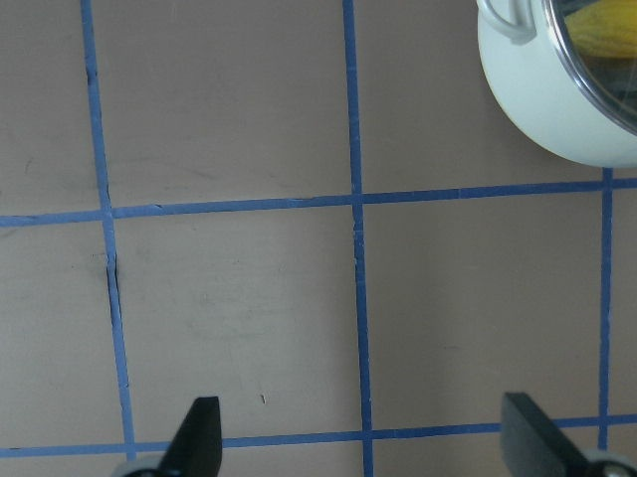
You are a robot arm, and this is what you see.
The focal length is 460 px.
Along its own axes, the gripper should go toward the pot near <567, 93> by 155 mm right and 140 mm up.
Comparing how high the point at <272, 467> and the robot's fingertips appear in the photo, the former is lower.
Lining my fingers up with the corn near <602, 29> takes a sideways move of 196 mm right.
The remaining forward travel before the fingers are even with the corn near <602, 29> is 198 mm.
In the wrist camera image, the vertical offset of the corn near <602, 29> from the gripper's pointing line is 194 mm up.
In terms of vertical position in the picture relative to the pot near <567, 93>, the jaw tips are further down.
